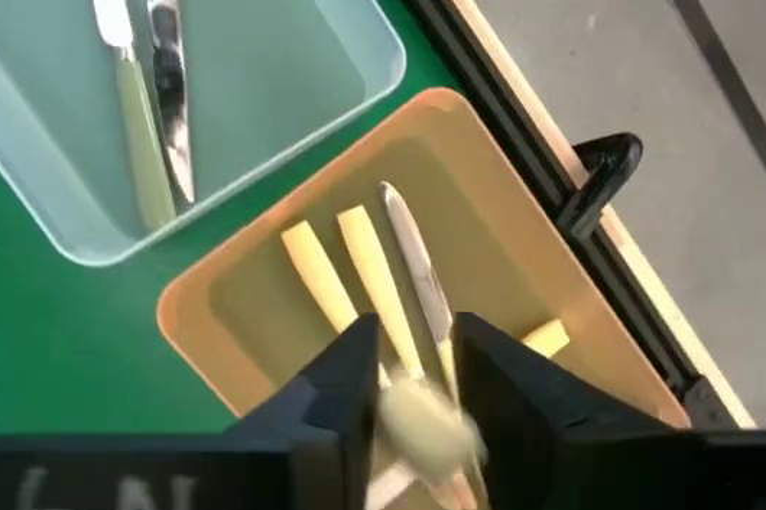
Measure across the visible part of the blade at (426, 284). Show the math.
Physical size: about 10.6 cm
Endpoints: (390, 183), (447, 341)
Apparent size = sqrt((447 - 390)^2 + (341 - 183)^2) = 168 px
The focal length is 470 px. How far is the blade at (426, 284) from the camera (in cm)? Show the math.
Depth = focal length * physical size / apparent size = 470 * 10.6 / 168 = 29.7 cm
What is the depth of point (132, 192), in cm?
27.5
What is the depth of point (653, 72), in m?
1.33
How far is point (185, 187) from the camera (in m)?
0.28
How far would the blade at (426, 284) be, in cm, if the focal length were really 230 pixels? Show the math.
Depth = focal length * physical size / apparent size = 230 * 10.6 / 168 = 14.5 cm
